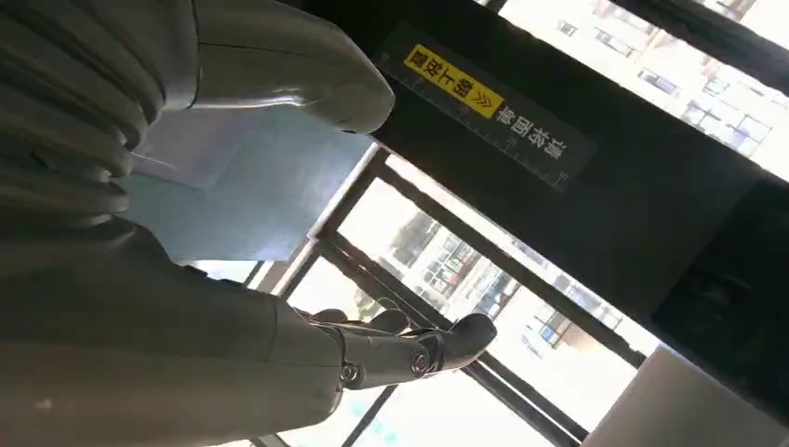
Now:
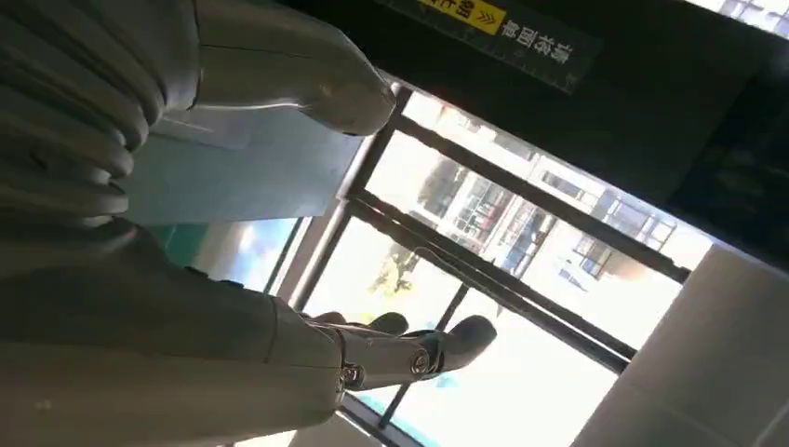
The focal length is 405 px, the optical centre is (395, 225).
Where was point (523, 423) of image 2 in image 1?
out of view
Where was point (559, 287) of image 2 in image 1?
[515, 353]
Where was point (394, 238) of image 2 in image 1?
[358, 284]
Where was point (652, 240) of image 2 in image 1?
[609, 317]
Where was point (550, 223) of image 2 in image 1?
[514, 286]
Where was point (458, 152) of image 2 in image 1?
[433, 207]
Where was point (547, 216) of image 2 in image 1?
[512, 280]
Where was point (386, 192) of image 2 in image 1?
[357, 237]
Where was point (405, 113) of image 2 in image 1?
[387, 162]
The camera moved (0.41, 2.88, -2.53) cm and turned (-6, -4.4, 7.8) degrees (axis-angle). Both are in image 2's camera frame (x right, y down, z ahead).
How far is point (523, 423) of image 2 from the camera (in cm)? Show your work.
In image 1: out of view, so can't triangulate
Depth by eye ≈ 236.9 cm
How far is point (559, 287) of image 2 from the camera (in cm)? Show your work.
In image 1: (515, 353)
Lens distortion: small
With the camera's turn undone = (515, 353) rotated by (6, 4.4, -7.8) degrees = (560, 291)
Shift in y = 291 - 287 = 4 px, too small to triangulate
Depth by eye ≈ 241.1 cm
